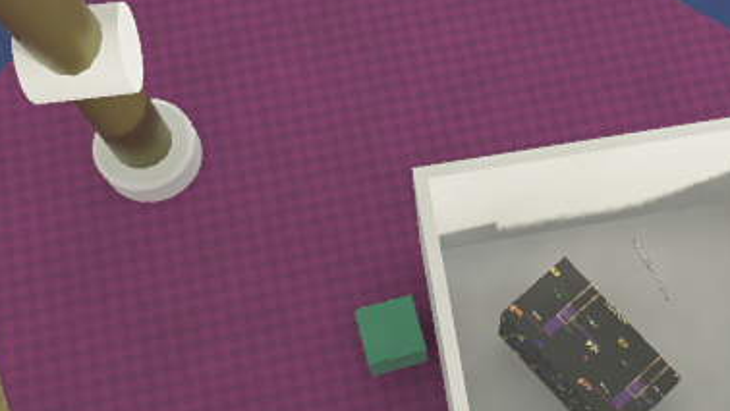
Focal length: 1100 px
Input: Between the box seen at 586,354 and point 394,83, how much farther out is the latter?
A) 9.9 cm
B) 27.4 cm
C) 16.5 cm
D) 45.6 cm
Output: C
Input: The block seen at 391,334 closer than 60 cm to the lens?
A) Yes
B) No
Output: B
Input: What is the distance between the camera and point 456,261?
A) 88.5 cm
B) 44.0 cm
C) 21.9 cm
Output: A
Input: Judge whether point 676,400 lies more than 200 cm away from the camera.
A) Yes
B) No
Output: B
